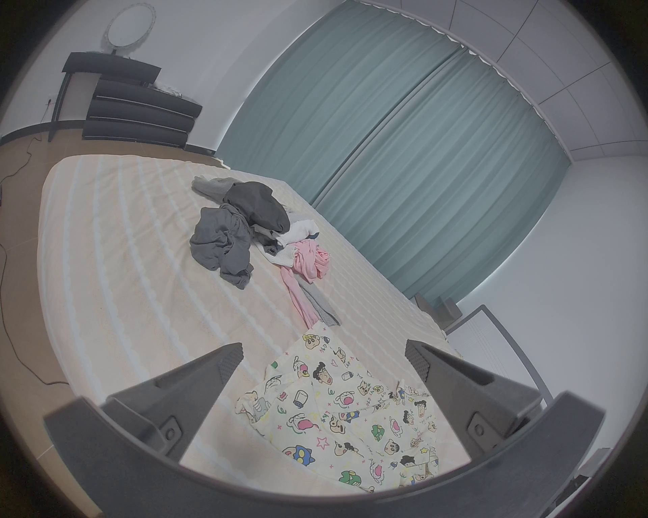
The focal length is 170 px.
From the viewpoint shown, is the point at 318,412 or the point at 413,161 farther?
the point at 413,161

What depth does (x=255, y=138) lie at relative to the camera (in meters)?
1.652

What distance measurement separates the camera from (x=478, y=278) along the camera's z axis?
1.389 m

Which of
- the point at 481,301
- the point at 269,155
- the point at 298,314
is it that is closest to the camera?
the point at 298,314

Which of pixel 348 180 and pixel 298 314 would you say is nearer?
pixel 298 314

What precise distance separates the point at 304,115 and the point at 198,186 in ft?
4.973

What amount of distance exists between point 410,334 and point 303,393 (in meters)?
0.784

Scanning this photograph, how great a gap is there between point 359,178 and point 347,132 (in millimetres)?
461

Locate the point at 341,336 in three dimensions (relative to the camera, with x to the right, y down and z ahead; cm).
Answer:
(5.6, 23.7, 51.1)

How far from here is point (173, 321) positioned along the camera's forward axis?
0.777ft

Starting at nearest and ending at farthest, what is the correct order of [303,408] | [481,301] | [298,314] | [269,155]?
1. [303,408]
2. [298,314]
3. [481,301]
4. [269,155]

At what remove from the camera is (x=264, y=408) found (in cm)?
22.1

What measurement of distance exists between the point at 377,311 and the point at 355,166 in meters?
1.253

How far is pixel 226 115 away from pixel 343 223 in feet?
6.457

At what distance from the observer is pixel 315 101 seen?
4.467 feet

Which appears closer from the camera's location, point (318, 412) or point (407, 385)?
point (318, 412)

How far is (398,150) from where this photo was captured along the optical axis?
1.288 metres

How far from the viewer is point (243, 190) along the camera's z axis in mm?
450

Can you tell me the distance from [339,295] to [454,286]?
4.941 feet

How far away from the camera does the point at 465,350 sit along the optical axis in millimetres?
994

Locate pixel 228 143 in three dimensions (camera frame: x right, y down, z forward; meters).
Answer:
(-1.181, -1.445, 1.770)

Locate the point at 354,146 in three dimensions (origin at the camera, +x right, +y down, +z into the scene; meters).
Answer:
(0.280, -1.013, 1.386)

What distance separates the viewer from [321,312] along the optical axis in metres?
0.526
